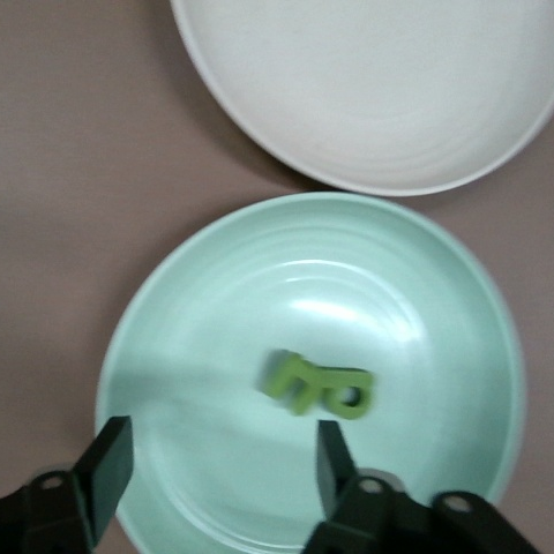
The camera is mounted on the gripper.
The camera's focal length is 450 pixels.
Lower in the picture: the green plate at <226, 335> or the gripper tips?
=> In the picture, the gripper tips appear lower than the green plate at <226, 335>.
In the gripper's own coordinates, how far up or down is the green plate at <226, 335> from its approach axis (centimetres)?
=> In the gripper frame, the vertical correction needed to align with the green plate at <226, 335> is 3.2 cm up.
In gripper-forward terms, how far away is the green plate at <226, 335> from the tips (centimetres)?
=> The forward offset of the green plate at <226, 335> from the gripper's fingertips along the approach axis is 5.3 cm.
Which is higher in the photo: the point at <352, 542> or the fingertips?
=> The fingertips are higher in the photo.
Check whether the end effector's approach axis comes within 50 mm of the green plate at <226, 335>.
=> yes
